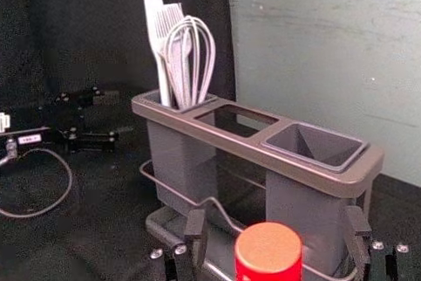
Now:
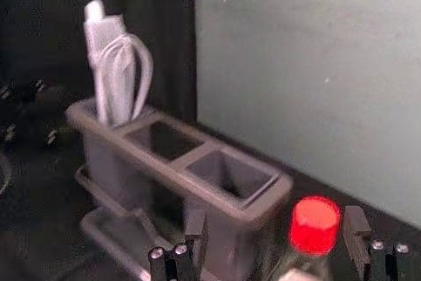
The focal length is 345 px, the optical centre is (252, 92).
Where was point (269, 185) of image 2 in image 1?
[362, 151]
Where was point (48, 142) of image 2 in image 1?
[110, 140]
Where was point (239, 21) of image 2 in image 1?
[276, 27]
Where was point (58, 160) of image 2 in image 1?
[114, 166]
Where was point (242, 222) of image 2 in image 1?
[342, 188]
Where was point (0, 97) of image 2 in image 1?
[61, 101]
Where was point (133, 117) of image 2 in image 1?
[199, 103]
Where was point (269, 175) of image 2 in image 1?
[358, 143]
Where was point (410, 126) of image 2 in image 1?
out of view
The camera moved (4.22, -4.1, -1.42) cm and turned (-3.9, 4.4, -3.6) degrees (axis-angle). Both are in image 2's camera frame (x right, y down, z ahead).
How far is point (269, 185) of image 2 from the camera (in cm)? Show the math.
Match in image 1: (362, 151)
Lens distortion: small
Corrected for the turn = (362, 151) rotated by (3.9, -4.4, 3.6) degrees = (330, 132)
Parallax in x = 330 - 269 = 61 px
Pixels from centre = 330 - 252 = 78 px
Depth = (focal length · move right - pixels from centre · move ahead) / parallax = (345 · 4.22 - 78 · (-1.42)) / 61 = (1455.9 - (-110.76)) / 61 = 1566.66 / 61 = 25.7 cm
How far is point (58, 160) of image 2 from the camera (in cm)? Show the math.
Match in image 1: (114, 166)
Lens distortion: small
Corrected for the turn = (114, 166) rotated by (3.9, -4.4, 3.6) degrees = (80, 134)
Parallax in y = 134 - 160 = -26 px
Pixels from centre = 134 - 92 = 42 px
Depth = (focal length · move down - pixels from centre · move ahead) / parallax = (345 · (-4.1) - 42 · (-1.42)) / (-26) = (-1414.5 - (-59.64)) / (-26) = -1354.86 / (-26) = 52.1 cm
